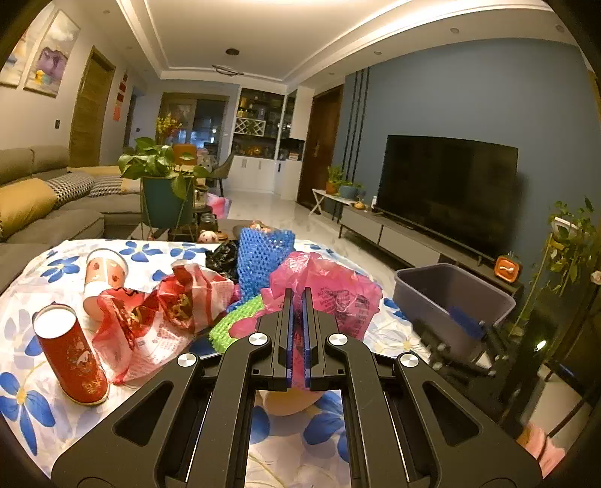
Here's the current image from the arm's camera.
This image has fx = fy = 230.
(1) Of point 200,260 and the crumpled pink plastic bag seen at 334,289, which is a longer way from the camera?
Solution: point 200,260
(2) Tell me which of the black bag seen at 222,257 and the grey plastic bin seen at 451,297 sits nearer to the lens.
Solution: the black bag
(3) How far off is the potted plant seen at 165,188 from whoever took this picture? Answer in cm. A rough figure will do. Don't use digits.
Solution: fifty-four centimetres
(4) Which is closer to where the photo was taken from, point 224,190 or the red-and-white bag seen at 169,312?
Solution: the red-and-white bag seen at 169,312
(5) Which one is closer to the lens, point 443,234 or point 257,431, in this image?
Solution: point 257,431
(6) Please tell me the depth of point 161,355 as seen from the camera. Answer in cm. A rough figure will do. Don't use digits.
Solution: seventeen centimetres
